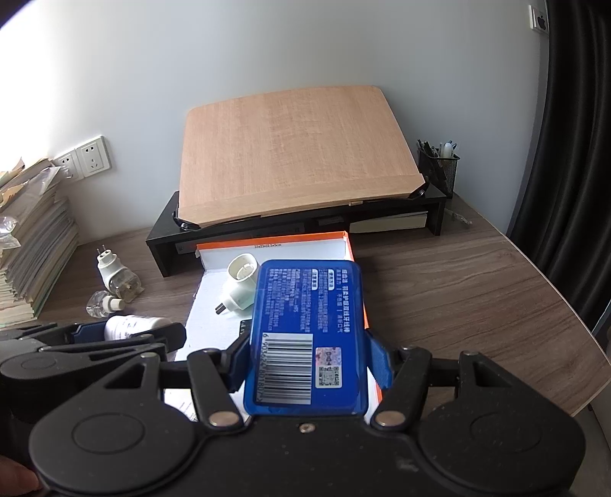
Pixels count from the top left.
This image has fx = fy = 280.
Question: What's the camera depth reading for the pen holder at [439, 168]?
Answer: That's 53.9 cm.

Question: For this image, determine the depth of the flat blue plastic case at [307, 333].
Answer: I'd say 12.6 cm.

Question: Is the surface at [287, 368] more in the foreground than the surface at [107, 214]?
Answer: Yes

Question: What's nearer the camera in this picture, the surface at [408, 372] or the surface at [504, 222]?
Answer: The surface at [408, 372] is closer to the camera.

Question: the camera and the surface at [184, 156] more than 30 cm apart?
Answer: Yes

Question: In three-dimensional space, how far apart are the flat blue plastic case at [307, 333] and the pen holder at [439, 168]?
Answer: It comes to 55.9 cm.

